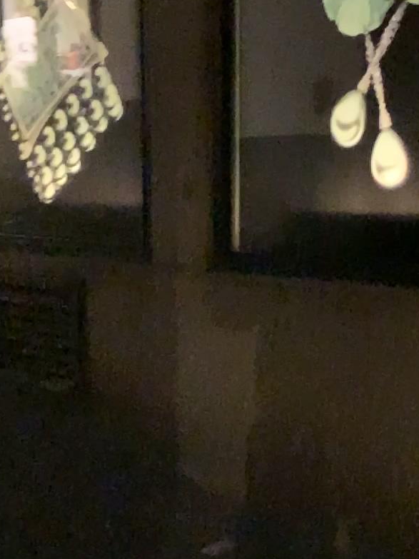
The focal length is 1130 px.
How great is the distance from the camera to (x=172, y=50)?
3.47m

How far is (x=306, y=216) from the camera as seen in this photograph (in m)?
3.16

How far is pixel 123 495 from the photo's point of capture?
11.1 feet

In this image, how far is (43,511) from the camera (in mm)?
3242

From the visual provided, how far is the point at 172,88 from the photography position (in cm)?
347

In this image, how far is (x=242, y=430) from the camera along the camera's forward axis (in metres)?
3.28

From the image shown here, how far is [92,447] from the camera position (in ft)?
12.3

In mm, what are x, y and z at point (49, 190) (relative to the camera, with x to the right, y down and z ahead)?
(-572, -321, 4103)

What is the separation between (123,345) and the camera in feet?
12.0

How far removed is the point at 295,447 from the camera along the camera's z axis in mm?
3136
